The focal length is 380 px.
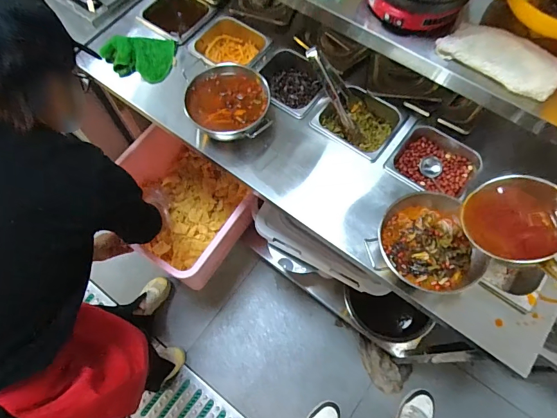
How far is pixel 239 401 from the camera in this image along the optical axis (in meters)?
1.330

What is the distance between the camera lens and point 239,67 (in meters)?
0.852

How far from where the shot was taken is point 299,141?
2.896 ft

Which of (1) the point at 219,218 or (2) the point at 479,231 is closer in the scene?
(2) the point at 479,231

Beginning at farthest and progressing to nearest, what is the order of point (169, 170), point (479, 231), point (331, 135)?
point (169, 170)
point (331, 135)
point (479, 231)

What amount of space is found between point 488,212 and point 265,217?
0.577 m

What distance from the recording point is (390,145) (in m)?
0.847

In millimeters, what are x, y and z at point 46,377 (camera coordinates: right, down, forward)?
(-360, 262, 570)

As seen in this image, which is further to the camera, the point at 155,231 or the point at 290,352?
the point at 290,352

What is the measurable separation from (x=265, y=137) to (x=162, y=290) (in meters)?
0.871

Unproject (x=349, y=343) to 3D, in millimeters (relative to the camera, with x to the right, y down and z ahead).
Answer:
(256, 489, 1393)

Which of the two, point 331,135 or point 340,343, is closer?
point 331,135

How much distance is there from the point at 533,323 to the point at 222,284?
3.380 feet

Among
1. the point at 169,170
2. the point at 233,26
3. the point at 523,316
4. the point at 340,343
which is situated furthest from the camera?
the point at 340,343

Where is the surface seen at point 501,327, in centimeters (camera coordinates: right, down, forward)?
(39.7, 21.2, 70.1)

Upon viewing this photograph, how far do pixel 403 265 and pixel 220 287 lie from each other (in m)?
0.923

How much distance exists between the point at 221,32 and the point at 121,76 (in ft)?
0.921

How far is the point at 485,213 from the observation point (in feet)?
1.983

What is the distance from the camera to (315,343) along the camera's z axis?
1416mm

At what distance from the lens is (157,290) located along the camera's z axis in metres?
1.448

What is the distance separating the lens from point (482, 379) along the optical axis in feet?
4.453

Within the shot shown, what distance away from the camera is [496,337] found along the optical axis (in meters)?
0.700

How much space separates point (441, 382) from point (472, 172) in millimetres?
857
